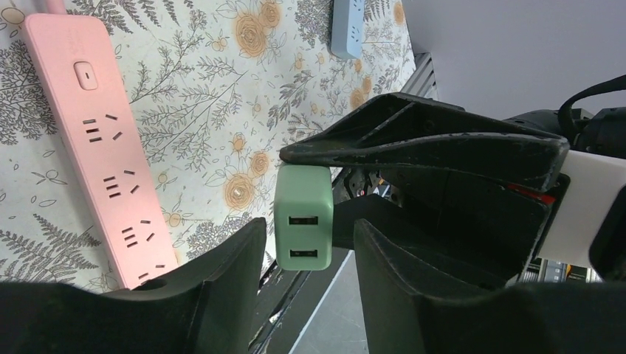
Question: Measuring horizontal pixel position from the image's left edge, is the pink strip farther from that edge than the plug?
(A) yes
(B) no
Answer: B

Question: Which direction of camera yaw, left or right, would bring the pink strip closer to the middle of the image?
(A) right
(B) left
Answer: B

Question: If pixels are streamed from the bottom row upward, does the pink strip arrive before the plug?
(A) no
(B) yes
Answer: A

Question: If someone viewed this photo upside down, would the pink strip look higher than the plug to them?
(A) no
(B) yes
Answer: A

